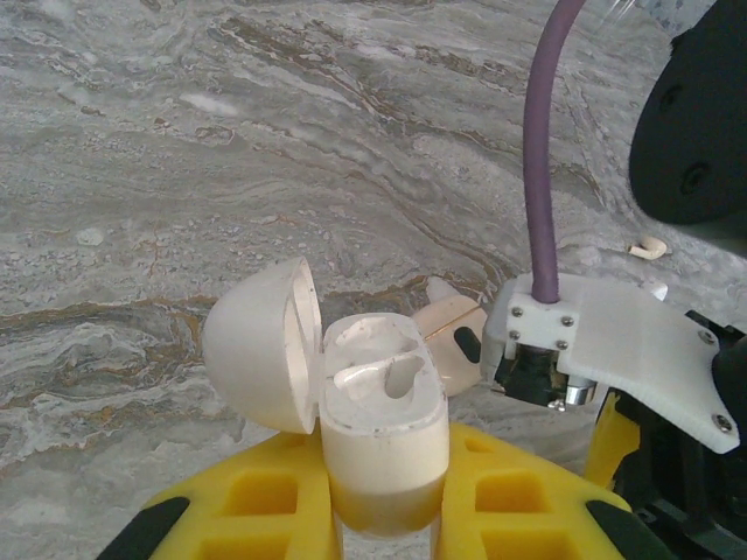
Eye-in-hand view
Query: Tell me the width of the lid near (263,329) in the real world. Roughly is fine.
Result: approximately 0.02 m
